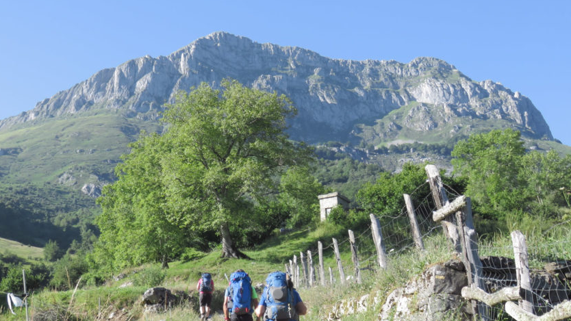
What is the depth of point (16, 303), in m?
5.027
